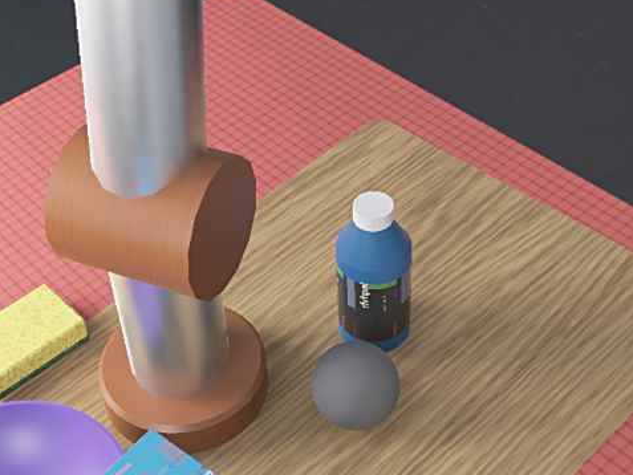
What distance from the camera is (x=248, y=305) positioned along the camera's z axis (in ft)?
3.154

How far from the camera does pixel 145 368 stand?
2.730 ft

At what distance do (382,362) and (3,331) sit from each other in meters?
0.317

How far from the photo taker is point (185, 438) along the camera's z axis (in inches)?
32.91

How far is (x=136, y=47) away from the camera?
0.651 m

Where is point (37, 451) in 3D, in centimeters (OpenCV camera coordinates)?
(-21.0, 16.2, 83.9)

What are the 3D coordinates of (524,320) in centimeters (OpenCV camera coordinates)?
(17.0, 6.8, 93.9)

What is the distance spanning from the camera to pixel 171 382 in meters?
0.834

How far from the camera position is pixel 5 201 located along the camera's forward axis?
1.071 meters

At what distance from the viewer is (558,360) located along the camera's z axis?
90.8 cm

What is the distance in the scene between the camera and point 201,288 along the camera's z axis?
736 mm

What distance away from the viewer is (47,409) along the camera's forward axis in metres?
0.834

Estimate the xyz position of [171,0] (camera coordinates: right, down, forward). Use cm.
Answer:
(-8.3, -13.7, 64.3)
